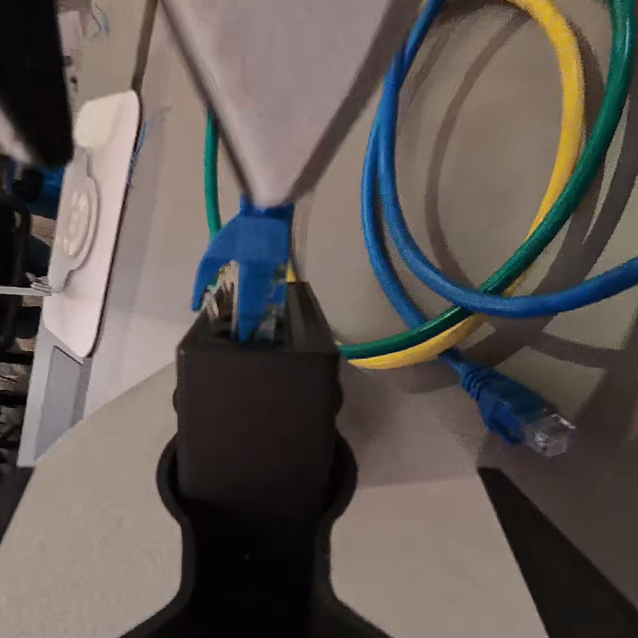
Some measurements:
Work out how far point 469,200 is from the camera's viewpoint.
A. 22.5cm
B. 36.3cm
A. 22.5cm
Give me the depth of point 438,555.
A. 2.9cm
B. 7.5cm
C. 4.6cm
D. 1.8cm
B. 7.5cm
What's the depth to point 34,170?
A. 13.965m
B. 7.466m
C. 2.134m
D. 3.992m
C. 2.134m
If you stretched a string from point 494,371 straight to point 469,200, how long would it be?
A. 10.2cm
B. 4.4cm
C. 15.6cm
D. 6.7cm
D. 6.7cm
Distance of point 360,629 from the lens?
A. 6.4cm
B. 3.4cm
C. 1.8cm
A. 6.4cm
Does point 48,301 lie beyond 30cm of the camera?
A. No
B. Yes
B. Yes
